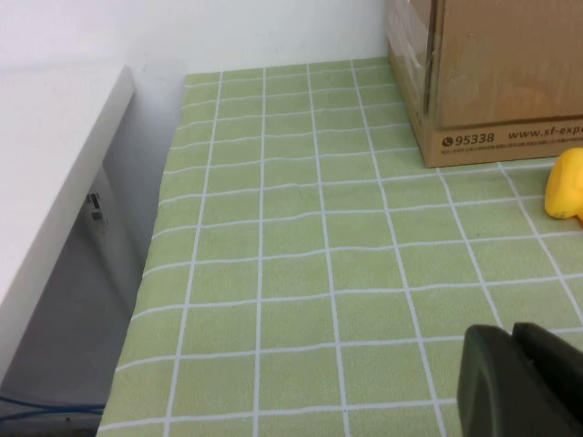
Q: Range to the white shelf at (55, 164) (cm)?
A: Around 46.4 cm.
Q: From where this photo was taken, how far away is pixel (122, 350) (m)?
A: Estimated at 0.334 m.
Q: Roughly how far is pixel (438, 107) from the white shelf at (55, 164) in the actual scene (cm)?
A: They're about 31.3 cm apart.
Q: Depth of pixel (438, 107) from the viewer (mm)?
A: Roughly 404 mm from the viewpoint.
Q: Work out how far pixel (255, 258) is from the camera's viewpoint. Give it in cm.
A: Looks like 38.4 cm.
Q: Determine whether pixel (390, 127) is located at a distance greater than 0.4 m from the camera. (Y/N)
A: Y.
